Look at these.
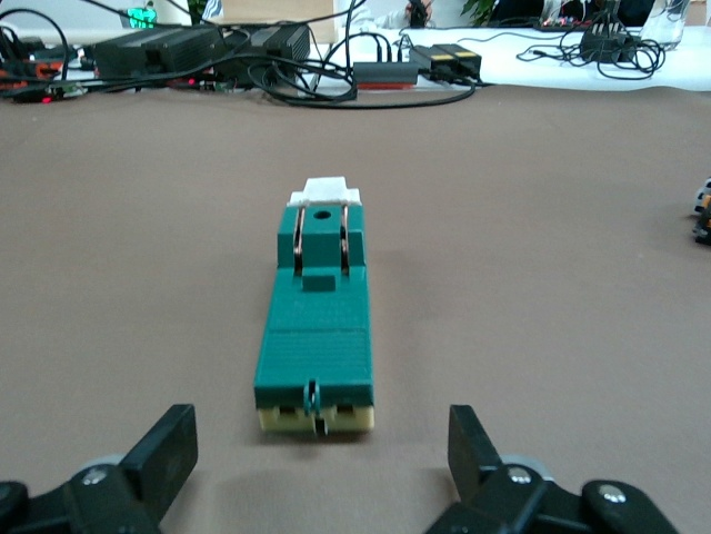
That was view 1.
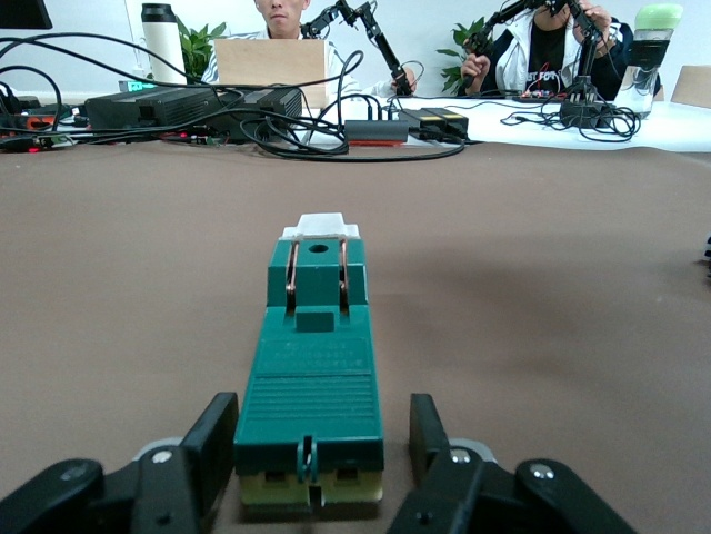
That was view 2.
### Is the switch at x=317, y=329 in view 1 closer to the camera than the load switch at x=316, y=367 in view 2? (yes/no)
no

